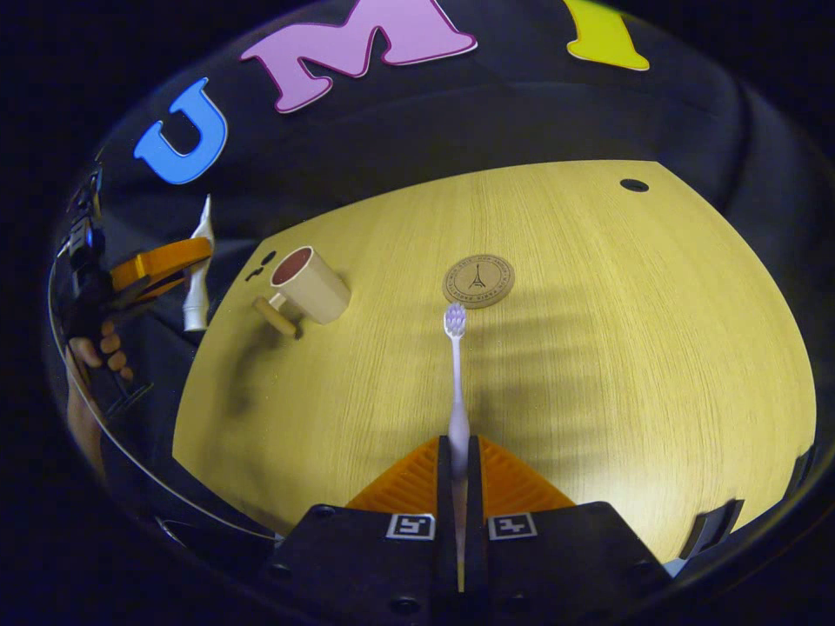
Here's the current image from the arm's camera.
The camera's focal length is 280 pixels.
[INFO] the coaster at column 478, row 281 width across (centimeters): 9.2
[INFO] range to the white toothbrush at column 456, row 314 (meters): 0.177
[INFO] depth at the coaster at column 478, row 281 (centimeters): 35.3
